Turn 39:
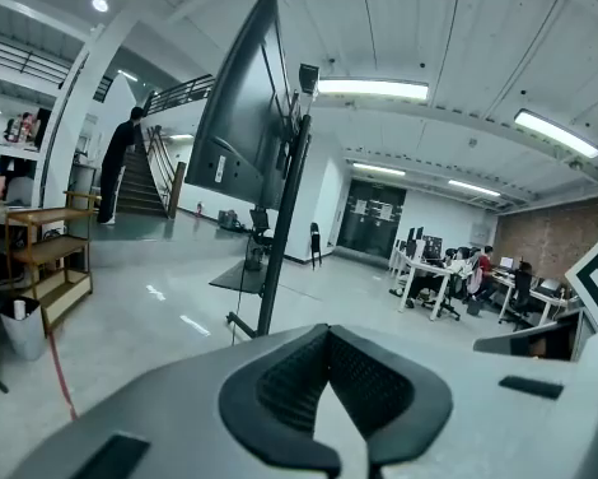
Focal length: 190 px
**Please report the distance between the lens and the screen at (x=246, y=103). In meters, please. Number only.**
0.47

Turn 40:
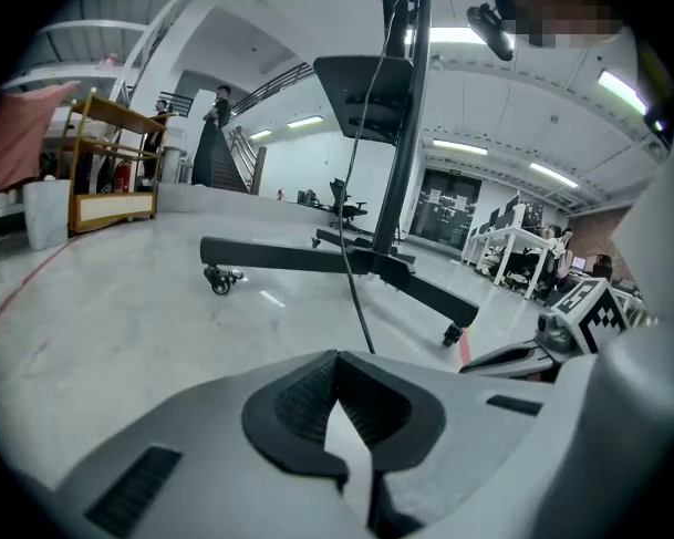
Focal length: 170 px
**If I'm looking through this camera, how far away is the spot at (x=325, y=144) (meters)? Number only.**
3.83

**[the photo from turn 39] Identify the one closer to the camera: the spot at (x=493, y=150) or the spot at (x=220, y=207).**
spot at (x=493, y=150)

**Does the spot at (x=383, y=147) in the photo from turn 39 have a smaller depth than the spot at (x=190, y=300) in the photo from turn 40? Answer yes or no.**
No.

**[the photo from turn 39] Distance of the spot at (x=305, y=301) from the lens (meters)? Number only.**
2.28

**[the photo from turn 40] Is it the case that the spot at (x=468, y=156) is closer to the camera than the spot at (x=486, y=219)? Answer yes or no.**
Yes.

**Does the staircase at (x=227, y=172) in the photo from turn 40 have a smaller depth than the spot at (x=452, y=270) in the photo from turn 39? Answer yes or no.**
No.

